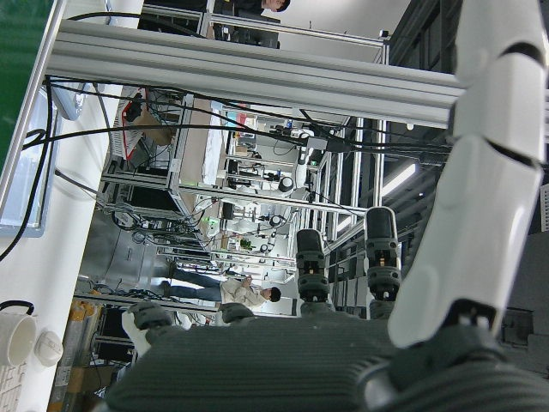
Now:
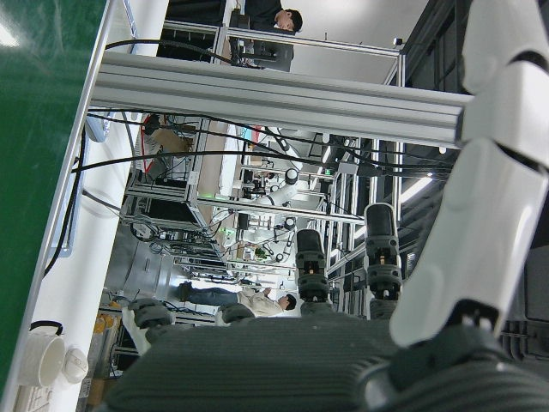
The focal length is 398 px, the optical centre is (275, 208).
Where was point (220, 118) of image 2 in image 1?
[189, 90]
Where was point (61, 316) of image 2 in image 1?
[33, 297]
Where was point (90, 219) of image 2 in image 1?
[64, 200]
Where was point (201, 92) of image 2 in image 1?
[169, 63]
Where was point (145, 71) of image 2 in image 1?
[112, 41]
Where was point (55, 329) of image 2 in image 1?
[26, 308]
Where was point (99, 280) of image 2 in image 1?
[75, 263]
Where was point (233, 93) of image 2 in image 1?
[202, 66]
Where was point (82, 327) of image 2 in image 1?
[57, 310]
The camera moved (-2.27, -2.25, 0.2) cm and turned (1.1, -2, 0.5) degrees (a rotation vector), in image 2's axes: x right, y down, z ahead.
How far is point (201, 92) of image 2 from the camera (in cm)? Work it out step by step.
Match in image 1: (169, 63)
Lens distortion: small
Corrected for the turn = (169, 63) rotated by (-1.1, 2, -0.5) degrees = (183, 74)
Shift in x = 183 - 201 = -18 px
Pixels from centre = 183 - 275 = -92 px
Depth = (focal length · move right - pixels from centre · move ahead) / shift = (398 · (-2.27) - (-92) · 0.2) / (-18) = (-903.46 - (-18.4)) / (-18) = -885.06 / (-18) = 49.2 cm
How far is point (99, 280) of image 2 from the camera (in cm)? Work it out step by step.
Match in image 1: (75, 263)
Lens distortion: small
Corrected for the turn = (75, 263) rotated by (-1.1, 2, -0.5) degrees = (92, 271)
Shift in y = 271 - 280 = -9 px, too small to triangulate
Estimated depth ≈ 109.8 cm
